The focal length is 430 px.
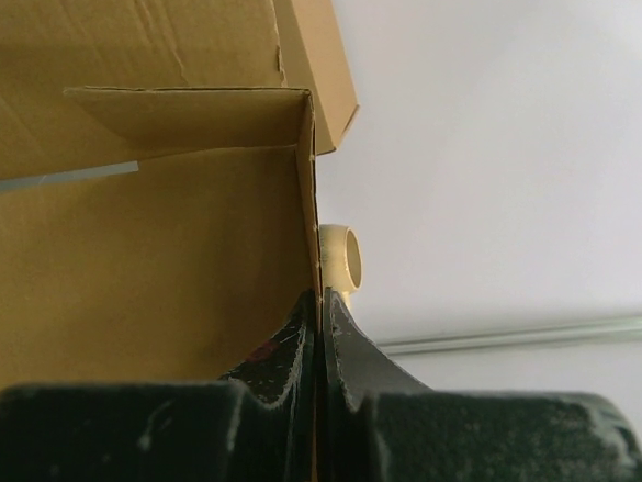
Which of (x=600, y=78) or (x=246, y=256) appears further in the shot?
(x=600, y=78)

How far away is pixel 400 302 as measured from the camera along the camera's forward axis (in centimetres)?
80.0

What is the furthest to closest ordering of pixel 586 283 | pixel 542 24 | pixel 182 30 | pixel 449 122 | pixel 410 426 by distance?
pixel 586 283 → pixel 449 122 → pixel 542 24 → pixel 182 30 → pixel 410 426

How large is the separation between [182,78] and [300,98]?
52 millimetres

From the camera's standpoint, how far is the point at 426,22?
0.54 meters

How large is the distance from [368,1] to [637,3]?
31.6 cm

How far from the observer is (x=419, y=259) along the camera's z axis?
73.9 centimetres

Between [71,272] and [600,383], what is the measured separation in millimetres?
765

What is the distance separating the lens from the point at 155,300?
0.18 metres

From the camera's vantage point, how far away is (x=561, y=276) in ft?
2.33

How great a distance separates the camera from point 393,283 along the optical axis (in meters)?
0.78

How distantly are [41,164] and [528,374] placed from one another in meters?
0.76

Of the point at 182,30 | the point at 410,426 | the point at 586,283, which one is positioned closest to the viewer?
the point at 410,426

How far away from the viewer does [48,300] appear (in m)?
0.18

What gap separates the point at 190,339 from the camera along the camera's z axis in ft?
0.57

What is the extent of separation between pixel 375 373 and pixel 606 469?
0.169ft

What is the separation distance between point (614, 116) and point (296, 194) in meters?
0.58

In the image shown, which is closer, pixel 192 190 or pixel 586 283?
pixel 192 190

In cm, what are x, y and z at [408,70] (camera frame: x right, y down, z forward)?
(11.9, -22.9, 57.5)

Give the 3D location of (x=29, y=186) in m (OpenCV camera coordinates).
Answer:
(-0.123, -0.023, 0.183)

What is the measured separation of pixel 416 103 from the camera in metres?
0.60

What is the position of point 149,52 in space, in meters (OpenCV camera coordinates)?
(-0.064, -0.071, 0.161)

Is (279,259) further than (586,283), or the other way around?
(586,283)
